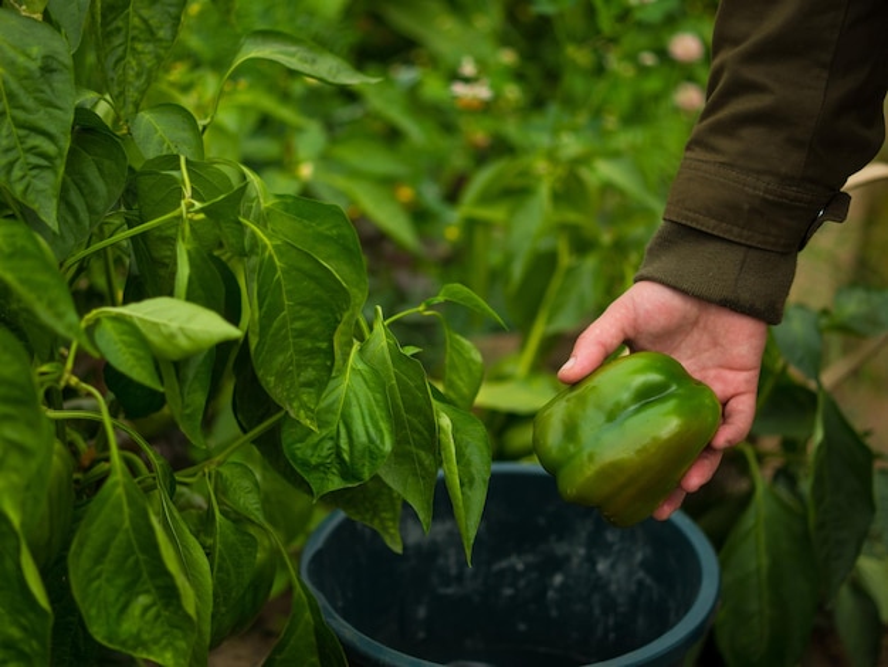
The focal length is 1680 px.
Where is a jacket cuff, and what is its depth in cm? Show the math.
Location: (749, 206)
Opposite edges: (670, 192), (841, 220)
Span in the image = sqrt((841 - 670)^2 + (220 - 192)^2) = 173 px
Real span ≈ 9.8 cm
Depth = focal length * real span / span in the image = 1680 * 9.8 / 173 = 95.2 cm
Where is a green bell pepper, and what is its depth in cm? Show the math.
Location: (626, 434)
Opposite edges: (555, 477), (707, 386)
Span in the image = sqrt((707 - 555)^2 + (477 - 386)^2) = 177 px
Real span ≈ 9.5 cm
Depth = focal length * real span / span in the image = 1680 * 9.5 / 177 = 90.2 cm
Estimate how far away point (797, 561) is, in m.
1.122
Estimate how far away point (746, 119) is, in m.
0.942
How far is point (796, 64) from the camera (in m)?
0.928
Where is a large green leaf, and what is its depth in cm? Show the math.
Location: (301, 300)
Opposite edges: (295, 416), (307, 200)
Span in the image = sqrt((307 - 295)^2 + (416 - 200)^2) = 216 px
Real span ≈ 9.8 cm
Depth = focal length * real span / span in the image = 1680 * 9.8 / 216 = 76.2 cm
